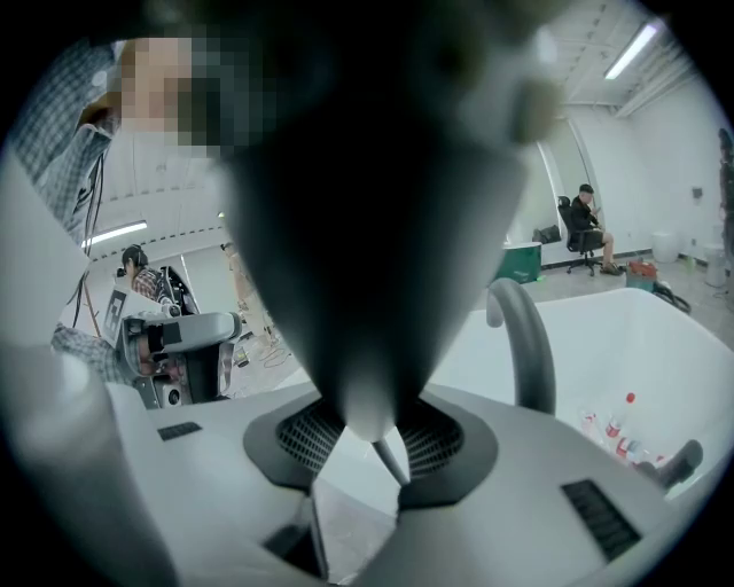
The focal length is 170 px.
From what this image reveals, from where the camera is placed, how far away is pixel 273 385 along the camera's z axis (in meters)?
1.756

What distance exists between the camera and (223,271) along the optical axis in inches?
155.82

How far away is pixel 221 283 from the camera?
391.4 cm

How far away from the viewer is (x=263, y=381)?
1889 millimetres

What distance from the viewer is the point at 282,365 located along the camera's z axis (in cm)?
219.1

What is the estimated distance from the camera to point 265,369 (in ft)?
7.098

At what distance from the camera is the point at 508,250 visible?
2.056 metres

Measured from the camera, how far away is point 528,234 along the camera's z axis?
2.390 metres
